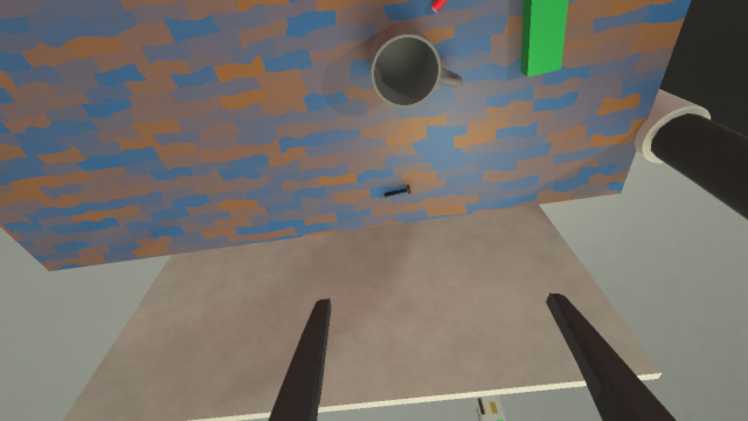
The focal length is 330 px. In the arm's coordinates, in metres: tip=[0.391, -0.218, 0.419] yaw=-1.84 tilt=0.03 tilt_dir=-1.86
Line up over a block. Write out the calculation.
Block: pixel (542, 35)
Going straight down, the gripper lands at: (385, 68)
Offset right in the image ≈ 0.187 m
Offset up in the image ≈ 0.034 m
Image right, in the arm's axes = (cos(yaw), sin(yaw)) = (cos(-1.84), sin(-1.84)) = (-0.266, -0.964)
Image up, in the arm's axes = (-sin(yaw), cos(yaw)) = (0.964, -0.266)
Move = offset right · image right + offset up · image up = 0.187 · (-0.266, -0.964) + 0.034 · (0.964, -0.266) = (-0.017, -0.189) m
New position = tip + move = (0.391, -0.218) + (-0.017, -0.189) = (0.374, -0.407) m
Distance to move = √((-0.017)² + (-0.189)²) = 0.190 m
Lined up to begin with (within 0.02 m)? 0.190 ≥ 0.02, so no
